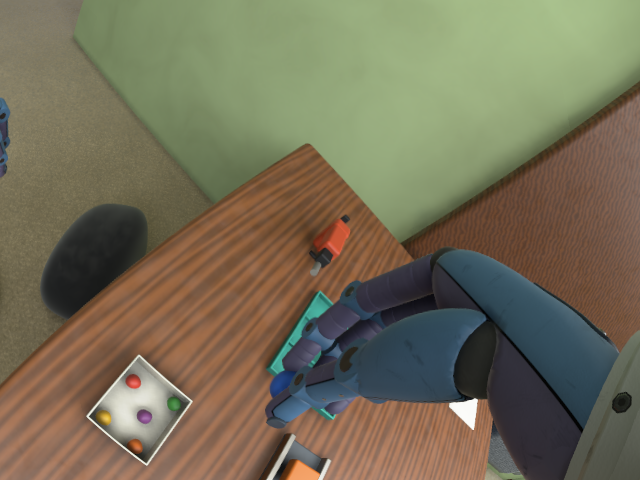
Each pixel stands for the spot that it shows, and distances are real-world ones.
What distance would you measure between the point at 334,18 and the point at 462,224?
0.865 meters

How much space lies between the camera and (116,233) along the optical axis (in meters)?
1.032

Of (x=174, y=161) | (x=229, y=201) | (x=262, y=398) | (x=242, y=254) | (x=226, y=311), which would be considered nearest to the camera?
(x=262, y=398)

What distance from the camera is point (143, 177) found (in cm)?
147.8

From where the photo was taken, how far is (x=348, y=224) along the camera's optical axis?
1.008 metres

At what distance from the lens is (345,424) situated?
25.21 inches

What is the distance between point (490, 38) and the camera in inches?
32.78

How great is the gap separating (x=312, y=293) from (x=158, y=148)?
136.9cm

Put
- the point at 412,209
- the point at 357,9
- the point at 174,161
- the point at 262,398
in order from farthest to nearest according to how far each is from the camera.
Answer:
the point at 174,161 > the point at 412,209 > the point at 357,9 > the point at 262,398

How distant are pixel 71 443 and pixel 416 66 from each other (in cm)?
130.8

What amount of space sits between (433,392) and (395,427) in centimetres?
78.6

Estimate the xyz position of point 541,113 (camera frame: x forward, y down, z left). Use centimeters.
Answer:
(88.4, -42.9, -75.1)

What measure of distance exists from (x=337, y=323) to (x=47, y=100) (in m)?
1.980

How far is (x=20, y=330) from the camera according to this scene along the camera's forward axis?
2.651 feet

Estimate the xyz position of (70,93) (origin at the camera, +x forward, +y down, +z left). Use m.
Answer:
(1.347, -0.822, 1.400)

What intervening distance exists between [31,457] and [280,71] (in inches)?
53.73

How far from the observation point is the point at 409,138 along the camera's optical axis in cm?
113.7

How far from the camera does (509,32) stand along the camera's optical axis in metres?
0.793

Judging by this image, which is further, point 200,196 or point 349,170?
point 200,196

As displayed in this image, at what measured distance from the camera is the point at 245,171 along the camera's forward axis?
4.961 ft

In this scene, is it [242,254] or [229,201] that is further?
[229,201]

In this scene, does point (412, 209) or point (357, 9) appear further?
point (412, 209)

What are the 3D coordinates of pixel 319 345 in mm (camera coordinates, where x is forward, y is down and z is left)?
(176, 58, 0)
